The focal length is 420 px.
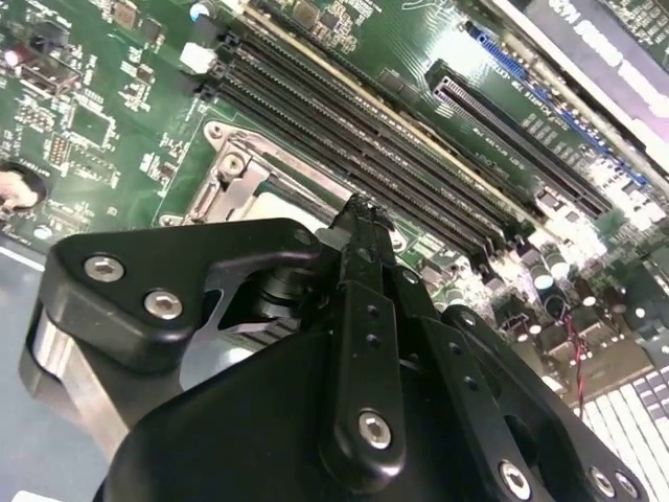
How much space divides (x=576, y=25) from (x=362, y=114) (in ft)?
0.29

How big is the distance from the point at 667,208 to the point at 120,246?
0.21 metres

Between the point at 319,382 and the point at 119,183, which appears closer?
the point at 319,382

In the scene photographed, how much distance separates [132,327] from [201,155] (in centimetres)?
12.5

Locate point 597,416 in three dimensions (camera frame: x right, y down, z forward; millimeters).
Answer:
(124, 79, 192)

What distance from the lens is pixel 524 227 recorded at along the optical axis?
17.7 cm

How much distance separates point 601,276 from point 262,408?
193 millimetres

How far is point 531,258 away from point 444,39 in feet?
0.31

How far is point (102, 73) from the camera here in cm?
15.8

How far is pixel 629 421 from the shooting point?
0.18m

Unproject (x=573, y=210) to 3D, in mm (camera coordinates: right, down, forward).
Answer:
(103, -16, 176)

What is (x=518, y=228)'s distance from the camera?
178 millimetres

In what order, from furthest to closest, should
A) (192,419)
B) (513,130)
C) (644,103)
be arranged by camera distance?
(513,130)
(644,103)
(192,419)

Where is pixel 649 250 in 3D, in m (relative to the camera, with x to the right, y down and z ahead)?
(0.144, 0.001, 0.187)

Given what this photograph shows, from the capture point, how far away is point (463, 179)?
17.3cm

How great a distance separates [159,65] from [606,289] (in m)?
0.22

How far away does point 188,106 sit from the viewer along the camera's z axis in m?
0.16

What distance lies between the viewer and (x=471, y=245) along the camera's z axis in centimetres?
18.7

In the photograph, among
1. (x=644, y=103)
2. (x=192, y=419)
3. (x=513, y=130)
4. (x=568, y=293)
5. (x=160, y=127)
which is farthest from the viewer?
(x=568, y=293)

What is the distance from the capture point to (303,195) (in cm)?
17.7

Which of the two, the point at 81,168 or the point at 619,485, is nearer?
the point at 619,485

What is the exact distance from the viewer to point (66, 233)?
21.0 centimetres

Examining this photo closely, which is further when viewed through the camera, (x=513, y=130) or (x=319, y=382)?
(x=513, y=130)
